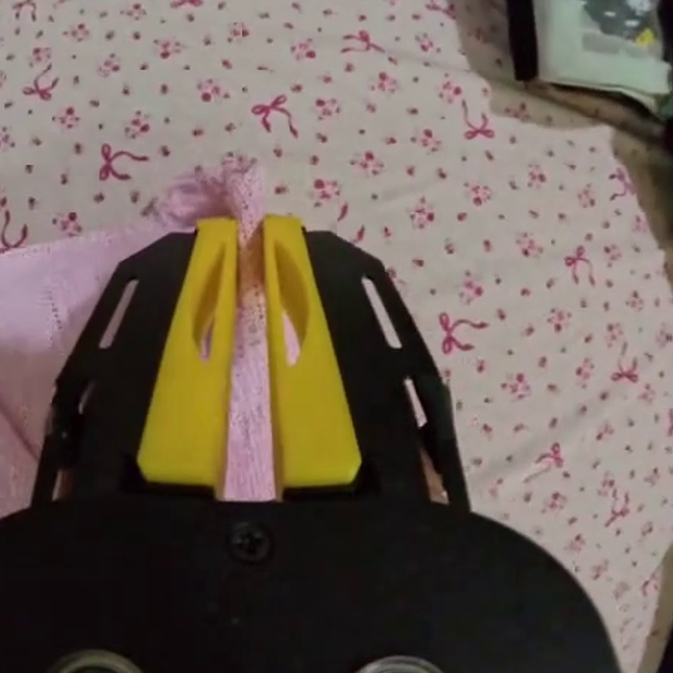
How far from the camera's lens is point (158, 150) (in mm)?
239

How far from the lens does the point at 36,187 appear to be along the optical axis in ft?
0.73

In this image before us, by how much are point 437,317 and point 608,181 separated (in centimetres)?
20.7

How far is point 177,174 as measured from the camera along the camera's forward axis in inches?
9.48

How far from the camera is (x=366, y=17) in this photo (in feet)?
0.88

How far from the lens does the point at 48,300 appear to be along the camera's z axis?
0.729 feet

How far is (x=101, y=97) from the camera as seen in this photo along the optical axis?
0.23 meters

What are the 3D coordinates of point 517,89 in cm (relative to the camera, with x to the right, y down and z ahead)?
(16.1, -19.0, 29.2)

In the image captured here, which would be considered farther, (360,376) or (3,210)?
(3,210)

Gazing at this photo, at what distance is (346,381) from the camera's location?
8.0 centimetres

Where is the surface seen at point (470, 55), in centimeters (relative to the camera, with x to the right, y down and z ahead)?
(12.2, -21.9, 28.6)

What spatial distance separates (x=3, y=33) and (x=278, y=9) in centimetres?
24.5

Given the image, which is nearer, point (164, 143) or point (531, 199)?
point (164, 143)

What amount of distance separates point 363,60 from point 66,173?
0.779 ft

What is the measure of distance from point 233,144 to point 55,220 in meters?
0.13

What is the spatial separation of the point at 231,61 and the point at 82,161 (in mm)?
132

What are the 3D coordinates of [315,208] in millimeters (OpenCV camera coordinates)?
(-12, -82, 261)

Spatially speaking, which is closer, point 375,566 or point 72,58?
point 375,566

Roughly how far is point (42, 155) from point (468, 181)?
0.31 m

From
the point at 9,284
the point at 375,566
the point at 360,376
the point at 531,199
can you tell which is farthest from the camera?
the point at 531,199

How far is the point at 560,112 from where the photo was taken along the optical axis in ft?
0.99

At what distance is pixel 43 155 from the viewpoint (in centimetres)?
22.1

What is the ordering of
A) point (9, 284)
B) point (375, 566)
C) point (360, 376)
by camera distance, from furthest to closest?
point (9, 284) → point (360, 376) → point (375, 566)
